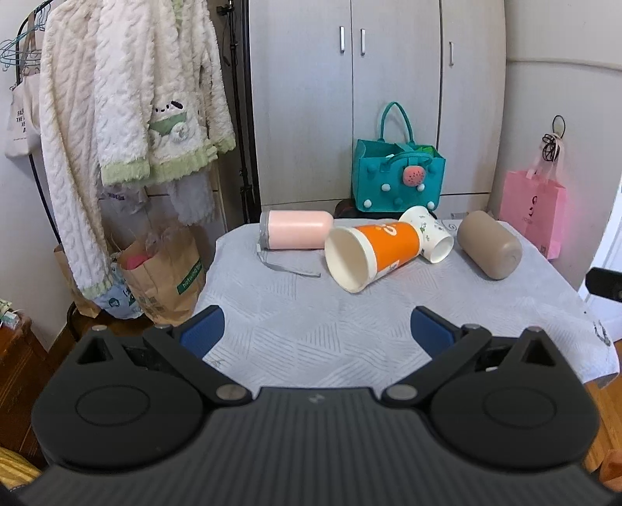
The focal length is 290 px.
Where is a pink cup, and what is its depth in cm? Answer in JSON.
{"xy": [297, 230], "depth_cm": 45.6}
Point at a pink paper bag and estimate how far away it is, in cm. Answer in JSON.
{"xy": [535, 214], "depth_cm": 83.8}
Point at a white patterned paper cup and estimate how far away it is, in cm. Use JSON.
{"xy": [427, 233], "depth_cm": 43.3}
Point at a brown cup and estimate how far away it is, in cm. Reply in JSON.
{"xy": [490, 243], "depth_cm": 39.0}
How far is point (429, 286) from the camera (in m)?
0.395
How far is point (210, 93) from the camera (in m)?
0.809
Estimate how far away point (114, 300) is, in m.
0.956
